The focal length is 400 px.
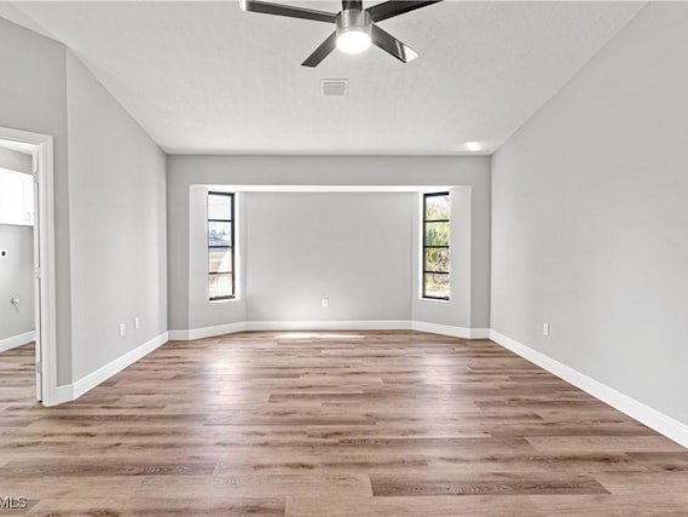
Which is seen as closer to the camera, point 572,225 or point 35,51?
point 35,51

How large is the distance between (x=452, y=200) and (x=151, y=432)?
4.91m

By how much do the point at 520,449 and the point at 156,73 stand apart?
4.05 metres

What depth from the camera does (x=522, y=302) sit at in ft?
15.9

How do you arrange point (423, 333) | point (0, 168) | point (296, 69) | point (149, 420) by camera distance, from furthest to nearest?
point (423, 333) > point (0, 168) > point (296, 69) > point (149, 420)

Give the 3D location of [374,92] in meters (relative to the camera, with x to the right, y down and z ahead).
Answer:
(0.29, -1.60, 3.92)

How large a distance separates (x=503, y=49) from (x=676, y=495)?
3154mm

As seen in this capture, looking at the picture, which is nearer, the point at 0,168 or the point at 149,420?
the point at 149,420

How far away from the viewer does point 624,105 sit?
10.4 ft

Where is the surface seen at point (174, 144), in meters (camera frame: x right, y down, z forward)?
(-2.19, -1.47, 5.15)

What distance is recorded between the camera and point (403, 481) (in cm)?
217

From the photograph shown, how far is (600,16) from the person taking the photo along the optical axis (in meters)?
3.00

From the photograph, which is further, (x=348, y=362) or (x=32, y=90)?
(x=348, y=362)

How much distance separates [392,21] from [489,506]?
3.07m

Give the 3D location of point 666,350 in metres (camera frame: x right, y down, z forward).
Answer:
(2.14, 0.61, 2.76)

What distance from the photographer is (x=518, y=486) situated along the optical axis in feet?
7.07

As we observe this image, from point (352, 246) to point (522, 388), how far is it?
3.40 meters

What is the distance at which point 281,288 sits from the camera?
6.36 metres

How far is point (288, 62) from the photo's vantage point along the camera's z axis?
11.1 feet

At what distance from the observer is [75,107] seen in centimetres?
329

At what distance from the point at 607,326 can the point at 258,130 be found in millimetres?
3984

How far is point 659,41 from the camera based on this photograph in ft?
9.22

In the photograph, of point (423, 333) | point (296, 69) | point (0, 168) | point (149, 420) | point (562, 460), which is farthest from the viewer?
point (423, 333)
